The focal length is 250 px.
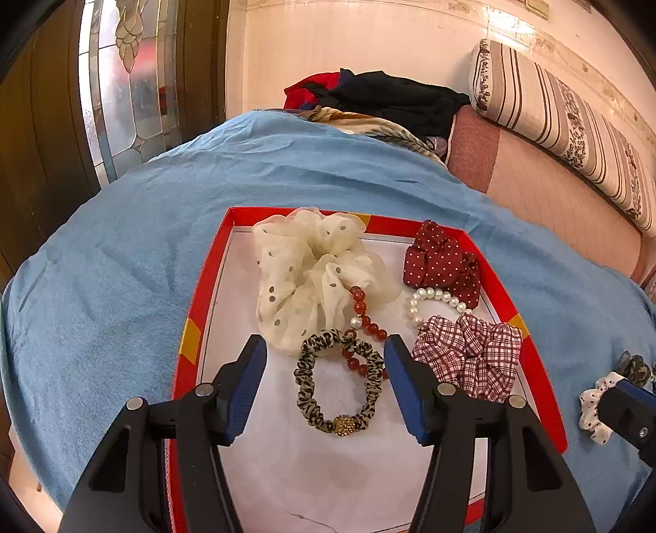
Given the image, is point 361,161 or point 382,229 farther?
point 361,161

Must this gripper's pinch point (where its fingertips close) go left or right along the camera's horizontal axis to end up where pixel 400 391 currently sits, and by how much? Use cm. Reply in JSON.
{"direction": "right", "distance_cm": 3.0}

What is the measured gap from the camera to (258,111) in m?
0.500

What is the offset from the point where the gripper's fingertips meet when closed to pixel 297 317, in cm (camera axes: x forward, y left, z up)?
(2.7, 1.8, 0.8)

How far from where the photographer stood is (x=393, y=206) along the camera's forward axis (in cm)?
32.8

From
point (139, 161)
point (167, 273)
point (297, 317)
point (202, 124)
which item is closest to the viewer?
point (297, 317)

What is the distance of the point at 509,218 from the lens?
15.59 inches

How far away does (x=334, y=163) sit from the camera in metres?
0.403

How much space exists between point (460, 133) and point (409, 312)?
524mm

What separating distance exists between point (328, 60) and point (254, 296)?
890 millimetres

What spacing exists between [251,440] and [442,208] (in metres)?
0.349

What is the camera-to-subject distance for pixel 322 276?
170 millimetres

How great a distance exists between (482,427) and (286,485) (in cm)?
11.0

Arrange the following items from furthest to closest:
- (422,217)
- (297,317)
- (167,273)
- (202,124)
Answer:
(202,124), (422,217), (167,273), (297,317)

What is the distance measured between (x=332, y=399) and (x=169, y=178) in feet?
1.274

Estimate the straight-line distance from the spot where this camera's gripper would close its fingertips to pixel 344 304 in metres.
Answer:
0.035

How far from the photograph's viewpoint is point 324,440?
4.95 inches

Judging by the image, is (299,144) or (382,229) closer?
(382,229)

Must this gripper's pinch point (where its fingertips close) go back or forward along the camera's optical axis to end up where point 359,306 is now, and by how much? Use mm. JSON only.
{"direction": "forward", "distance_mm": 26}

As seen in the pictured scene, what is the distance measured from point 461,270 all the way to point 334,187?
0.215 m

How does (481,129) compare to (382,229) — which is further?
(481,129)

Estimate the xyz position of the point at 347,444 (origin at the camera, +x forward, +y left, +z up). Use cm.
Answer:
(12.5, -1.2, -10.1)

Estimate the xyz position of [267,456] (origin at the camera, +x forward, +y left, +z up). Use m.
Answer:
(0.115, 0.034, -0.105)

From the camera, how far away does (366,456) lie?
121mm

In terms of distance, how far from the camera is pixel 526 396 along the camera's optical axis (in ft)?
0.491

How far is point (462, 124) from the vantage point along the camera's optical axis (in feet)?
1.539

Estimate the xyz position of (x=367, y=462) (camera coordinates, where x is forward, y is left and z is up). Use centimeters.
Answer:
(11.8, -2.5, -11.2)
